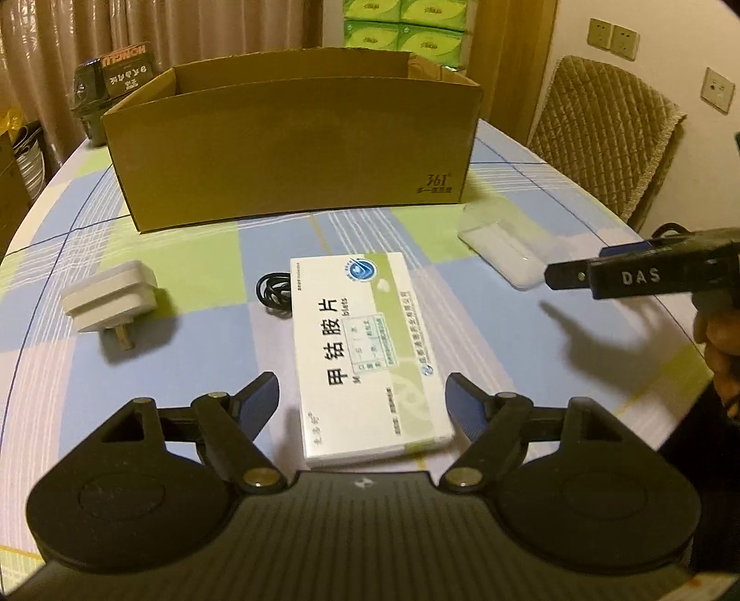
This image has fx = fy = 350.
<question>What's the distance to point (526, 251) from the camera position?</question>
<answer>29.0 centimetres</answer>
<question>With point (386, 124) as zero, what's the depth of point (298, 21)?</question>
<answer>73.2 centimetres</answer>
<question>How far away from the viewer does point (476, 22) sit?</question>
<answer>61.6 centimetres</answer>
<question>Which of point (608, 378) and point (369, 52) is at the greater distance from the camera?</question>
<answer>Point (369, 52)</answer>
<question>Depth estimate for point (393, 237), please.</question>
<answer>29.0 centimetres</answer>
